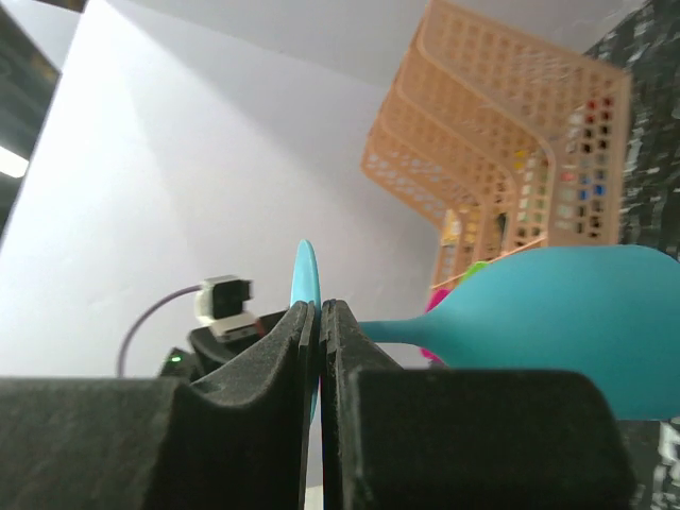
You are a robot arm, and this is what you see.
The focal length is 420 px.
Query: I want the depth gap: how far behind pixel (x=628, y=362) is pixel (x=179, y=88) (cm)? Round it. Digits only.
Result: 76
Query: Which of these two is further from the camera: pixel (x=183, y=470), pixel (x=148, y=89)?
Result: pixel (x=148, y=89)
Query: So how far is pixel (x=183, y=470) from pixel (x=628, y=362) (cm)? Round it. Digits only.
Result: 17
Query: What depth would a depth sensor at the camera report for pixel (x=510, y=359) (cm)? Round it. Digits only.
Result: 16
